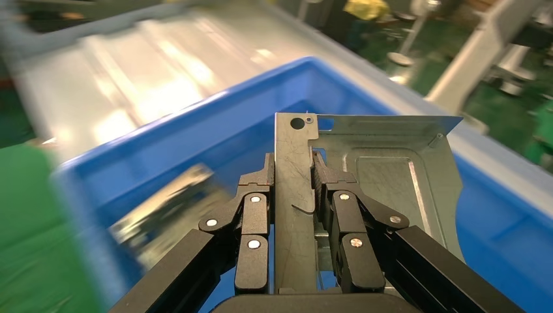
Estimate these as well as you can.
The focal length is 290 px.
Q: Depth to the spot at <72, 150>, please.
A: Estimated at 14.0 in.
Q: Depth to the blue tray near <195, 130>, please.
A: Estimated at 13.6 in.
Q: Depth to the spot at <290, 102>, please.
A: Estimated at 16.7 in.
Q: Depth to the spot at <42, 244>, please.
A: Estimated at 20.9 in.
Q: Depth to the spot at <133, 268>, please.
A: Estimated at 10.7 in.
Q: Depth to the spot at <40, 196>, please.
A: Estimated at 23.3 in.
